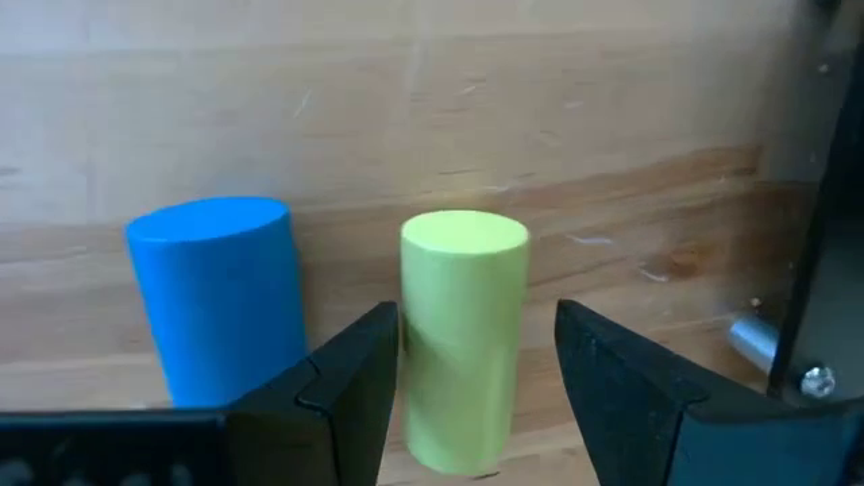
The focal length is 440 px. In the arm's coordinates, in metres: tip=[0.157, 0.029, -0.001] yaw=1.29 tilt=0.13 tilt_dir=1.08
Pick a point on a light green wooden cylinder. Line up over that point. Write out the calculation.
Light green wooden cylinder: at (459, 336)
Spot straight below the gripper: (482, 319)
Error right in the image ~ -0.007 m
Error up in the image ~ 0.002 m
Image right, in the arm's axes = (cos(yaw), sin(yaw)) = (cos(1.29), sin(1.29)) = (0.277, 0.961)
Image up, in the arm's axes = (-sin(yaw), cos(yaw)) = (-0.961, 0.277)
Move = error right * image right + error up * image up = -0.007 * (0.277, 0.961) + 0.002 * (-0.961, 0.277) = (-0.004, -0.006) m
Target = tip + move = (0.157, 0.029) + (-0.004, -0.006) = (0.153, 0.023) m
Distance to move = sqrt((-0.004)**2 + (-0.006)**2) = 0.007 m
Lined up before the move (within 0.02 m)? 0.007 < 0.02, so yes
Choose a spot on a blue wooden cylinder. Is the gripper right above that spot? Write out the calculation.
Blue wooden cylinder: at (222, 297)
Spot straight below the gripper: (482, 319)
Error right in the image ~ -0.056 m
Error up in the image ~ 0.015 m
Image right, in the arm's axes = (cos(yaw), sin(yaw)) = (cos(1.29), sin(1.29)) = (0.277, 0.961)
Image up, in the arm's axes = (-sin(yaw), cos(yaw)) = (-0.961, 0.277)
Move = error right * image right + error up * image up = -0.056 * (0.277, 0.961) + 0.015 * (-0.961, 0.277) = (-0.030, -0.050) m
Target = tip + move = (0.157, 0.029) + (-0.030, -0.050) = (0.127, -0.021) m
Distance to move = sqrt((-0.030)**2 + (-0.050)**2) = 0.058 m
Lined up (within 0.02 m)? 0.058 >= 0.02, so no
